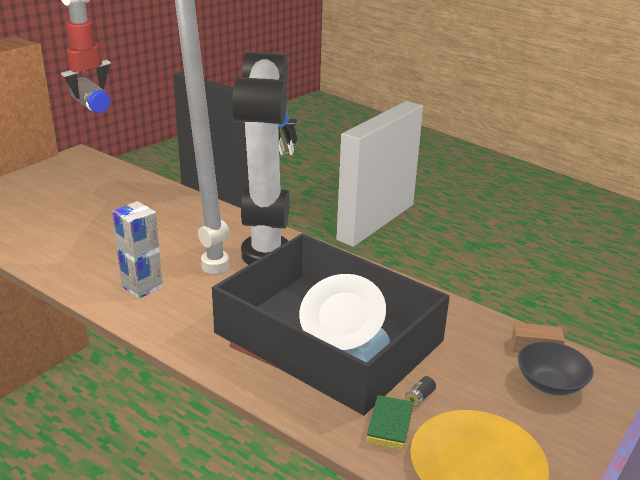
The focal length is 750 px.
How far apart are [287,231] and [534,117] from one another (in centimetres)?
263.3

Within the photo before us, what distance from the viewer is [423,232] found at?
3619 mm

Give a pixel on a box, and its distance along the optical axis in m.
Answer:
(138, 249), 1.687 m

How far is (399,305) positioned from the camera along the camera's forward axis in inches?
65.72

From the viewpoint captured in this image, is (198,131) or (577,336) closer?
(198,131)

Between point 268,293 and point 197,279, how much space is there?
195 mm

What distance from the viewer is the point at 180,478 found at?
7.484 ft

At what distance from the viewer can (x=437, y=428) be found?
4.566ft

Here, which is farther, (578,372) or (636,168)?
(636,168)

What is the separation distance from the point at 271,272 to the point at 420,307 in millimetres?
349

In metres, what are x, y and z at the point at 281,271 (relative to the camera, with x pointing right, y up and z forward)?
(-0.090, -0.073, 1.757)

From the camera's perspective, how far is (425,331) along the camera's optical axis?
1.539 metres

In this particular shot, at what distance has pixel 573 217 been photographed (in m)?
3.792

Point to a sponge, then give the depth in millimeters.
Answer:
(390, 422), 1388 millimeters

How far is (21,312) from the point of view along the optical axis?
2504 millimetres

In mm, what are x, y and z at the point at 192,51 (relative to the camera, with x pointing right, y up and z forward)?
(-272, 402, 1608)

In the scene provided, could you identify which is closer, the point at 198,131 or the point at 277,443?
the point at 198,131

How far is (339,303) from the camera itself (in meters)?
1.564

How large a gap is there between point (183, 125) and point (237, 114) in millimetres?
1315
